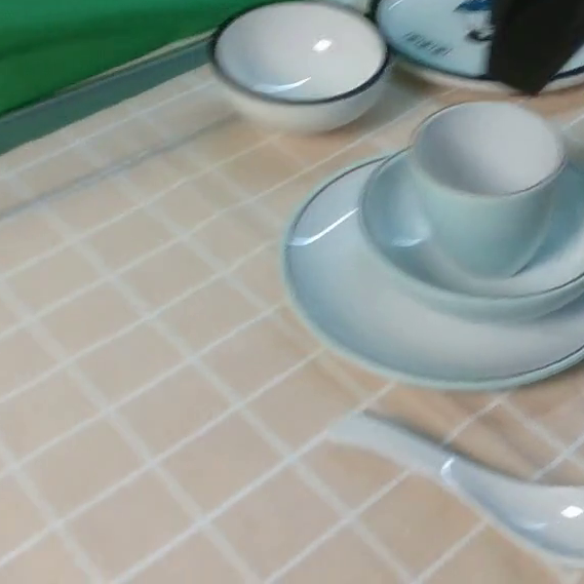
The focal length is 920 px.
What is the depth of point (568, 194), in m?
0.481
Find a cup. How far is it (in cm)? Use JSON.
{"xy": [488, 149], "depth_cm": 45.7}
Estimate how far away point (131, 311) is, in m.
0.487
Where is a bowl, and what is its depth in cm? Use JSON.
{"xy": [301, 53], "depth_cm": 60.7}
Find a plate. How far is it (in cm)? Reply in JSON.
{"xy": [429, 349], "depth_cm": 45.2}
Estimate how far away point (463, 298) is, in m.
0.423
